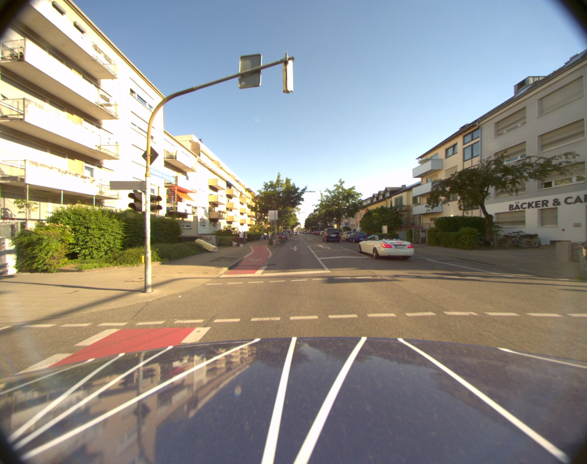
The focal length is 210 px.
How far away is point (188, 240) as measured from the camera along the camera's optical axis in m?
16.6

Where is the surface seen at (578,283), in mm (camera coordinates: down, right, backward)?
(1475, 8534, -6197)

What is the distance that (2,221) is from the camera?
9.72 metres

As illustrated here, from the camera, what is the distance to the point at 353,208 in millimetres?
35635

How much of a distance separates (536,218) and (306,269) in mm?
19876

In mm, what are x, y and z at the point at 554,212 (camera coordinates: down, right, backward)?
(-1620, 19040, -15076)

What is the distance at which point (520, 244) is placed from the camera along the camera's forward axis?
13871 mm

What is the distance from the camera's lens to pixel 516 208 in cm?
1752

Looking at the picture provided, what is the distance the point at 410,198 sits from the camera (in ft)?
111

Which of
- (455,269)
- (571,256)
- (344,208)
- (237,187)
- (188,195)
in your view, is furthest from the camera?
(237,187)

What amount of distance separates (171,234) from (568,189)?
28.1m

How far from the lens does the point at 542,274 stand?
24.7 feet

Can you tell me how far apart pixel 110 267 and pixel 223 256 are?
6004mm

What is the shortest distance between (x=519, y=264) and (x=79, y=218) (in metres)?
20.1

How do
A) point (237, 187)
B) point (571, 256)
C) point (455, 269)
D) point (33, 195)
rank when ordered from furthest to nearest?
1. point (237, 187)
2. point (33, 195)
3. point (571, 256)
4. point (455, 269)

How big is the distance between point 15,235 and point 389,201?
4588cm

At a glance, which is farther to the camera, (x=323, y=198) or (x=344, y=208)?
(x=323, y=198)

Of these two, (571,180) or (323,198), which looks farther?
(323,198)

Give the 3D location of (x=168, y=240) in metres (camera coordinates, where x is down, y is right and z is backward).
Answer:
(0.46, -9.13, -14.93)

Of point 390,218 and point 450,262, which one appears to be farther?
point 390,218

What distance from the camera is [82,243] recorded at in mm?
9635

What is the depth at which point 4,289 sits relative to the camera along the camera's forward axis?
655cm

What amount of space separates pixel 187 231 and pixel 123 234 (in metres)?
16.6
